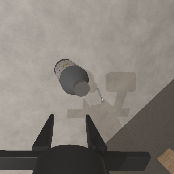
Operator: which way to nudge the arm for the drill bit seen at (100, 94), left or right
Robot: I'm going with right.
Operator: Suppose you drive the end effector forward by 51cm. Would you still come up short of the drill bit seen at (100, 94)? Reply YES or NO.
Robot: NO
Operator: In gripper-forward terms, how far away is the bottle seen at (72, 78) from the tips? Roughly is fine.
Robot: 12cm ahead.
